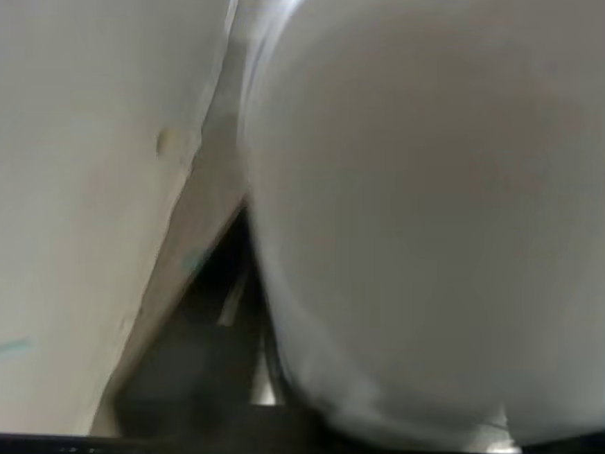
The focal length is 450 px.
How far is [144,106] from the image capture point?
237 millimetres

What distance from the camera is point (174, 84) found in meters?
0.257

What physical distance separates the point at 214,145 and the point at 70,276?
11.8 centimetres

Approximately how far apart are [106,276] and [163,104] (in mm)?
97

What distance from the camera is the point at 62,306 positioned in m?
0.212

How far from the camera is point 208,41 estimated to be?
11.06 inches

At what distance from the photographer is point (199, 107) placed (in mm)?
285

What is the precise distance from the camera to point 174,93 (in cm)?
25.8

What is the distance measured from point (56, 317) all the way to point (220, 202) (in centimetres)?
11.0

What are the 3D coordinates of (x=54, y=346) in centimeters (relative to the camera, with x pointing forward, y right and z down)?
(21.1, -11.2, 5.4)

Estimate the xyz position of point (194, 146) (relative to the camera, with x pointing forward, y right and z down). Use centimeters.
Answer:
(28.6, -6.7, -5.1)

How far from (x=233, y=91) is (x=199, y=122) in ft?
0.099

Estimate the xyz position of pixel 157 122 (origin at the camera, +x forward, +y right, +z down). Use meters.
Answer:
(0.248, -0.078, -0.057)

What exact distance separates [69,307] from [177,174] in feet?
0.327

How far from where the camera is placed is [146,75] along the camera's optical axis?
0.234 metres

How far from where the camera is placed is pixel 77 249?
0.213 meters

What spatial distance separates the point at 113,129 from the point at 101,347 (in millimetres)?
114

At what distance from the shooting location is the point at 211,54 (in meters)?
0.287
